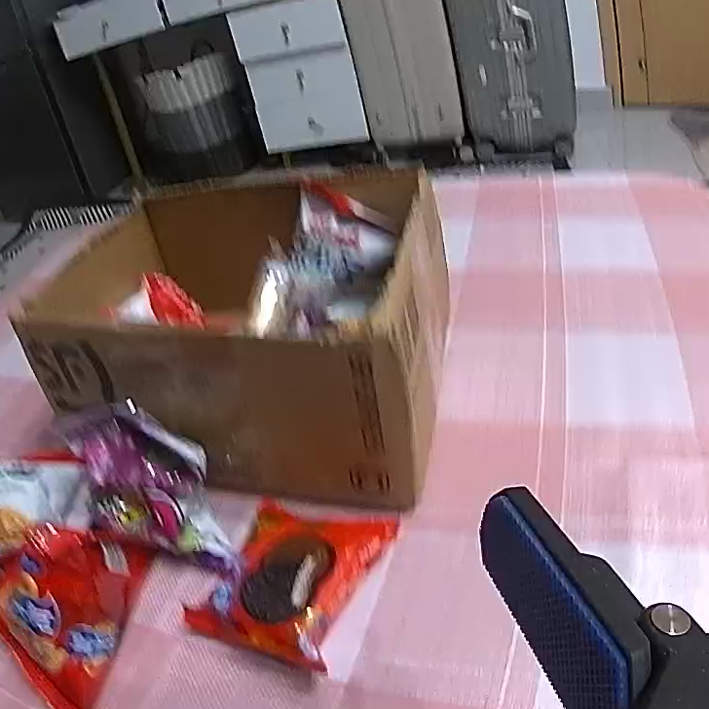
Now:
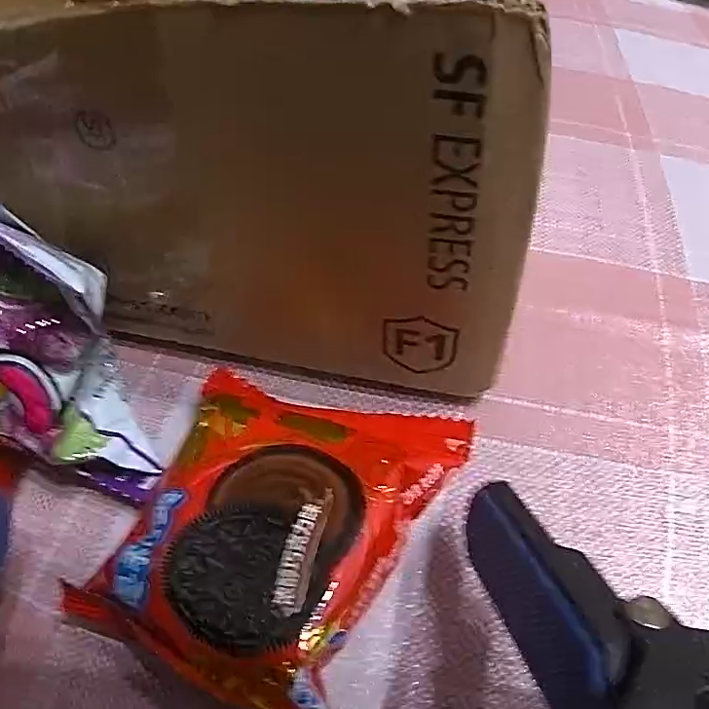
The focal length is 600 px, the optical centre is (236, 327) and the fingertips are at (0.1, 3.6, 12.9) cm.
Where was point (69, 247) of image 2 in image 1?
[183, 434]
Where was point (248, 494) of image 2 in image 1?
[280, 557]
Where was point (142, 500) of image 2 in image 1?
[226, 569]
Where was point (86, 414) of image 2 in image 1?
[194, 526]
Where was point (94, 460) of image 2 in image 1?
[200, 550]
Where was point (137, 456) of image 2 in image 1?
[222, 547]
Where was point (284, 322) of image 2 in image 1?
[299, 473]
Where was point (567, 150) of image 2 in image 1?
[495, 340]
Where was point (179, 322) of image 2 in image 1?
[243, 473]
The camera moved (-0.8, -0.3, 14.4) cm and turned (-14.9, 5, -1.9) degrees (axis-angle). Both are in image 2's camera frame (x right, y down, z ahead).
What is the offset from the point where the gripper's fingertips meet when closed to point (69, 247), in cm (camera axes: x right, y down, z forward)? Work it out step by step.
Match in image 1: (183, 434)
Lens distortion: too large to triangulate
Depth ~ 16.1 cm
Right of the camera = (x - centre x) * depth / focal length = (69 - 236) * 16.1 / 600 = -4.5 cm
Down from the camera = (y - centre y) * depth / focal length = (247 - 327) * 16.1 / 600 = -2.1 cm
From the fingertips = (right, down, depth) - fingertips = (-4.5, -2.1, 16.1) - (0.1, 3.6, 12.9) = (-4.6, -5.7, 3.2) cm
Would closing now pinch that exact spot? no
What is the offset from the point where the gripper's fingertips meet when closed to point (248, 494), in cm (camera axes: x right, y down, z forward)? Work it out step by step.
Match in image 1: (280, 557)
Lens distortion: too large to triangulate
Depth ~ 12.4 cm
Right of the camera = (x - centre x) * depth / focal length = (248 - 236) * 12.4 / 600 = 0.2 cm
Down from the camera = (y - centre y) * depth / focal length = (494 - 327) * 12.4 / 600 = 3.5 cm
From the fingertips = (right, down, depth) - fingertips = (0.2, 3.5, 12.4) - (0.1, 3.6, 12.9) = (0.1, -0.1, -0.5) cm
Would closing now pinch that exact spot? yes
